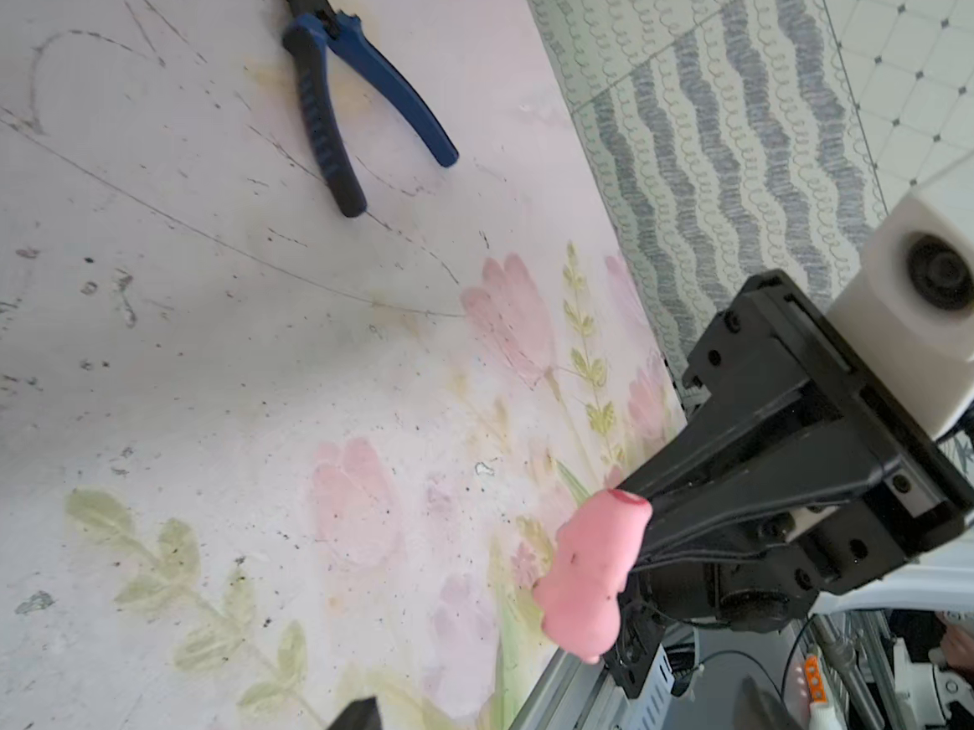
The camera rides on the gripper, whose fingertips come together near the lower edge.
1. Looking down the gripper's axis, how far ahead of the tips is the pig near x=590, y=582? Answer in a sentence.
Ignoring sideways offset, the pig near x=590, y=582 is ahead of the fingertips along the gripper's axis by 0.053 m.
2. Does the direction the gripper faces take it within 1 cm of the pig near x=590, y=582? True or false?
false
